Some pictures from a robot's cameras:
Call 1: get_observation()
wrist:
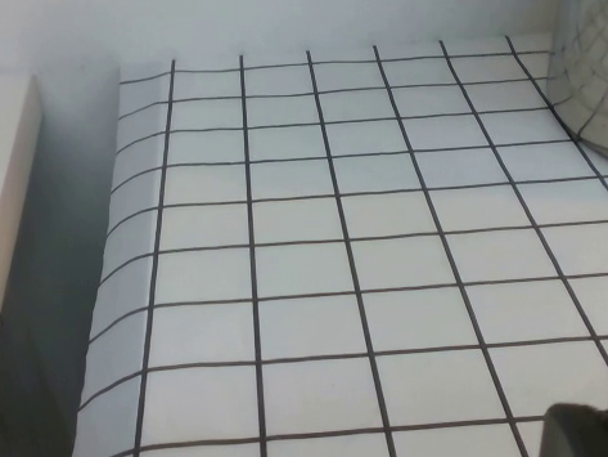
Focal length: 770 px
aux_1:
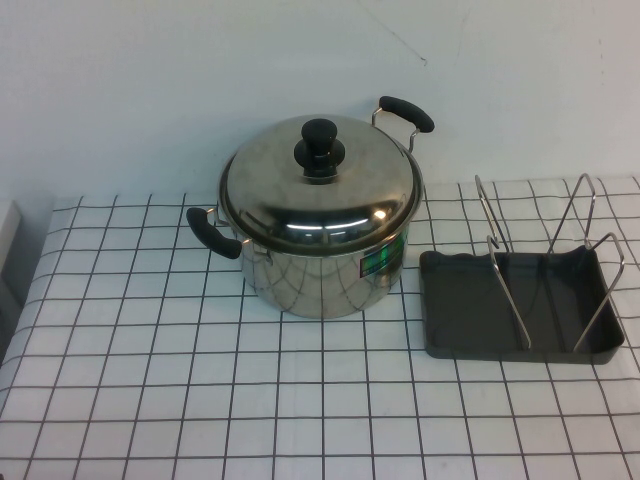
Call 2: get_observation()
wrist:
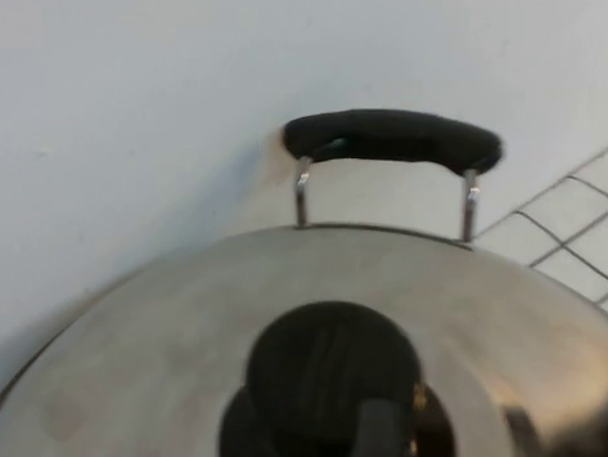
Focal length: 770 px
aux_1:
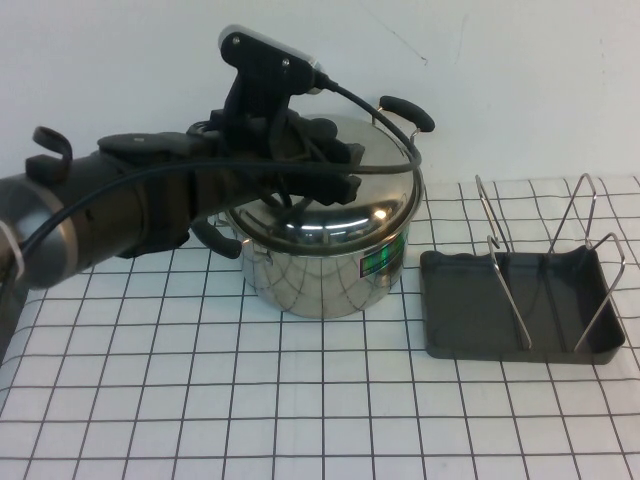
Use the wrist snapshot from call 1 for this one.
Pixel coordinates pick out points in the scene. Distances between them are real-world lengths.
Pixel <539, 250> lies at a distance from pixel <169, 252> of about 7.5 inches.
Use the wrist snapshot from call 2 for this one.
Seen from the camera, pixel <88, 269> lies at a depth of 11.6 inches.
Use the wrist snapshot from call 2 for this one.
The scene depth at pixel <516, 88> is 15.7 inches.
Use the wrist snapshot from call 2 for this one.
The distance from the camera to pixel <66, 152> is 10.3 inches.
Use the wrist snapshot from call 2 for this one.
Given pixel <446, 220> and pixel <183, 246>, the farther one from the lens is pixel <446, 220>.
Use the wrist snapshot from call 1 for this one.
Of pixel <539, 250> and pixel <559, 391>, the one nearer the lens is pixel <559, 391>.
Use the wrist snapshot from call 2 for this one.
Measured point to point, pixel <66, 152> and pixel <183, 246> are 2.9 inches apart.
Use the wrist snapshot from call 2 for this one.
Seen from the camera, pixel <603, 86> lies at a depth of 17.7 inches.
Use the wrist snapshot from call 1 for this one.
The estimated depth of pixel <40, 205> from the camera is 26.1 inches.
